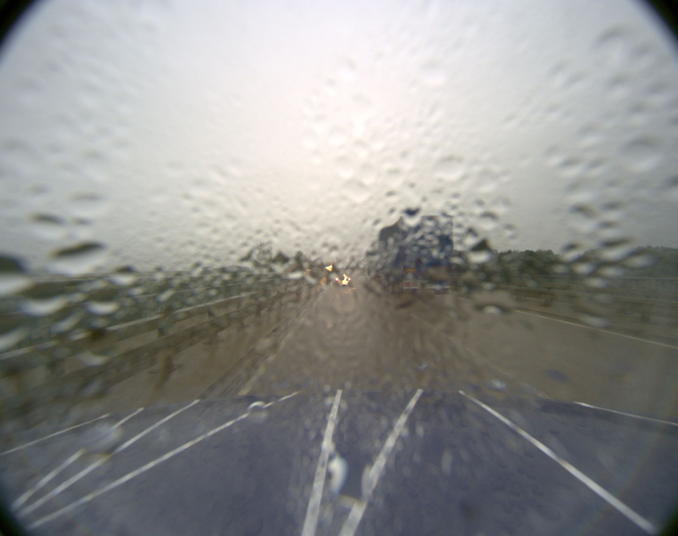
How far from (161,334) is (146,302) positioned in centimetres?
390

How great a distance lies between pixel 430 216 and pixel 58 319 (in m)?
11.2

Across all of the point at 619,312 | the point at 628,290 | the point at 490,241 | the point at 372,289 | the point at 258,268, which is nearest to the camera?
the point at 619,312

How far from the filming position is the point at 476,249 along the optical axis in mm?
10124

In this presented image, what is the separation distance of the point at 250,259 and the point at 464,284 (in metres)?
28.1

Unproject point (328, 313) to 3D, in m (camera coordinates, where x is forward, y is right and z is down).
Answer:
(9.19, -0.47, 1.64)

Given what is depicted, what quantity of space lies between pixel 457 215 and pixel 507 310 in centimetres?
425

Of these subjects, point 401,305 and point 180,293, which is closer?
point 180,293

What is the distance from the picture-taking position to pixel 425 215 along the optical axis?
1017 cm

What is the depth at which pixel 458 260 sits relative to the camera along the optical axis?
1013 cm

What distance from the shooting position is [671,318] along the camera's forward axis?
498cm

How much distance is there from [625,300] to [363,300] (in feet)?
30.0

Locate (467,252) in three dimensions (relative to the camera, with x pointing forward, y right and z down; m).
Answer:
(10.19, 5.44, -0.76)

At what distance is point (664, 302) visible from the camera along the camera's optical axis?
531 centimetres

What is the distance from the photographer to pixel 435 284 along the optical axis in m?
10.3

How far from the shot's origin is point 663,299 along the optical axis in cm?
531

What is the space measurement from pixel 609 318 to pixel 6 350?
513 inches

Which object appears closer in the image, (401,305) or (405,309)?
(405,309)

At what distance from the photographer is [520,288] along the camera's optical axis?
31.3 feet

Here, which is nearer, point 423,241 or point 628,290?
point 628,290

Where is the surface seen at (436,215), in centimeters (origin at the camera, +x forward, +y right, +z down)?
(1004, 407, -233)

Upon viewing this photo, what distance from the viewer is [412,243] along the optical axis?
1017 cm

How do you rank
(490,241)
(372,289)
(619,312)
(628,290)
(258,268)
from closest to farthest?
(619,312) → (628,290) → (490,241) → (372,289) → (258,268)
